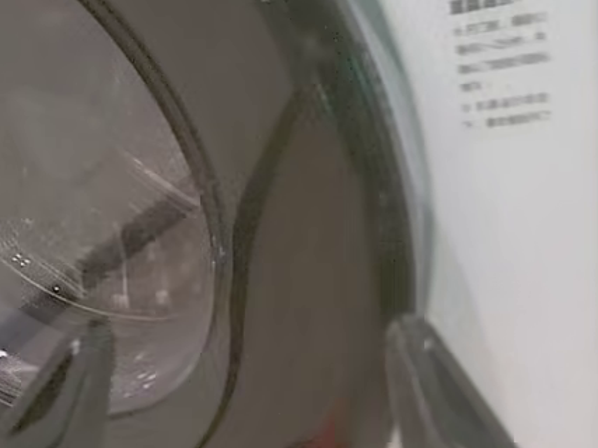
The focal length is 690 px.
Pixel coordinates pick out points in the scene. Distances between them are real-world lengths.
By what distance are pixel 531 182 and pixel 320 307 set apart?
0.10 m

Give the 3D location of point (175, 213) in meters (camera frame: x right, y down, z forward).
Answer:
(-0.063, -0.005, 0.348)

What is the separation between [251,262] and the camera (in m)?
0.29

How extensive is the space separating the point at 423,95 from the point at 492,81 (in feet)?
0.08

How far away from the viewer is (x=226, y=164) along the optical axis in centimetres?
27.3

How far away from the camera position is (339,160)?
0.25 meters

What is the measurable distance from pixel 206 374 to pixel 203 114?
14.4cm

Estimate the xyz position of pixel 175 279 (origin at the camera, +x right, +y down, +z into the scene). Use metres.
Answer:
(-0.067, 0.031, 0.371)

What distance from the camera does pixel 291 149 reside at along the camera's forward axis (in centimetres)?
25.7

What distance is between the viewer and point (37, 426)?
3.22 inches

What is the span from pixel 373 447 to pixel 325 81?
168 millimetres

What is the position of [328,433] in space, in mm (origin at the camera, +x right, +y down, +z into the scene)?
(14, 98, 314)

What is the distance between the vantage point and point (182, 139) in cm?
28.1

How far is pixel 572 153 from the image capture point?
0.26 m

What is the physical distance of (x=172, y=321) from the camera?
38.1 cm

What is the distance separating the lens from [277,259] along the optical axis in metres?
0.28
